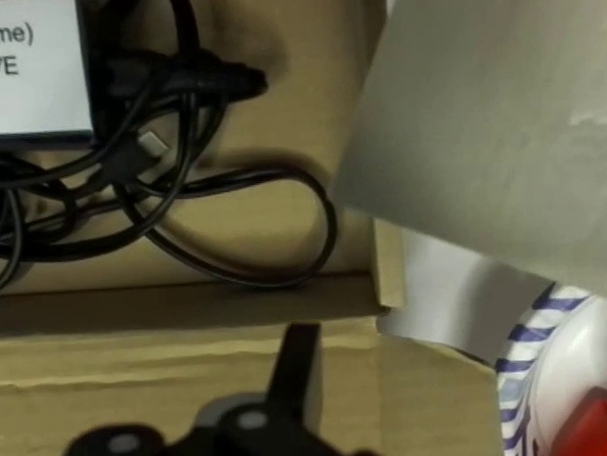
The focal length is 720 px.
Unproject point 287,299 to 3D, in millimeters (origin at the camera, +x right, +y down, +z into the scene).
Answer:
(-5, 26, 262)

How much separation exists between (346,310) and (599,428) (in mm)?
108

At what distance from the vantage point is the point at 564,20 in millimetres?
137

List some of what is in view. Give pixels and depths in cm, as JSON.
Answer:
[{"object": "lid", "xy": [545, 139], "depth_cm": 14.2}, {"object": "blue-striped bowl", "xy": [522, 379], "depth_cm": 25.0}]

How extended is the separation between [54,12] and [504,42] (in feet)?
0.46

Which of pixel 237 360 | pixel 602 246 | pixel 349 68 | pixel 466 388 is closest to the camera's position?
pixel 602 246

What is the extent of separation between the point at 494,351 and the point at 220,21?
0.16 meters

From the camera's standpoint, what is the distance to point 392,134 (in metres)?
0.15

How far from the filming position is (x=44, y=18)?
0.728ft

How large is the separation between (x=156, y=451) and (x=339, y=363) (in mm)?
137

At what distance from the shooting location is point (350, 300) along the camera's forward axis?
0.26 metres

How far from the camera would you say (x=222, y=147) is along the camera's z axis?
0.27 metres

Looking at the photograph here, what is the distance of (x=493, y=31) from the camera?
0.14 metres

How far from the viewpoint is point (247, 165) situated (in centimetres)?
27.3

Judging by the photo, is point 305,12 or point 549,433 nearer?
point 305,12

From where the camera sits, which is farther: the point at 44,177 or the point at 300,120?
the point at 300,120

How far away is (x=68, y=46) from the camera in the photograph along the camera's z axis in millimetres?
223

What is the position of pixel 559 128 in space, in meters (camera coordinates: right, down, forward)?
(0.052, -0.020, 0.141)
